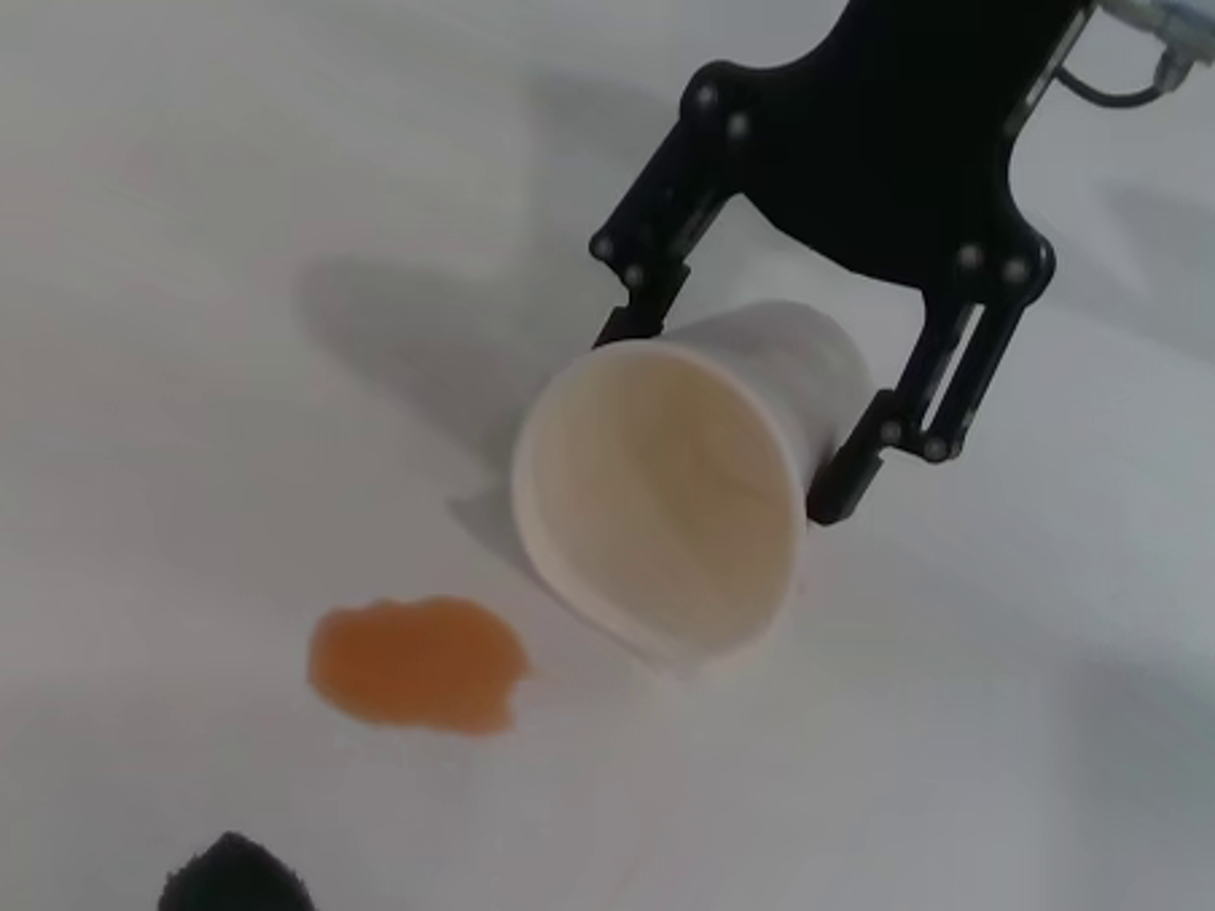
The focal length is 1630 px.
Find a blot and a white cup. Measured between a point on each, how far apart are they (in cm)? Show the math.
Blot: at (436, 662), depth ≈ 35.2 cm
White cup: at (670, 455), depth ≈ 38.7 cm
Gap across the image ≈ 7.0 cm
Depth gap = 38.7 - 35.2 = 3.5 cm
Distance = sqrt(gap across the image^2 + depth gap^2) = sqrt(7.0^2 + 3.5^2) = 7.8 cm
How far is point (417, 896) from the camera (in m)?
0.31
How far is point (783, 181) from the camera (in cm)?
38.5
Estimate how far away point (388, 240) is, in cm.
46.8
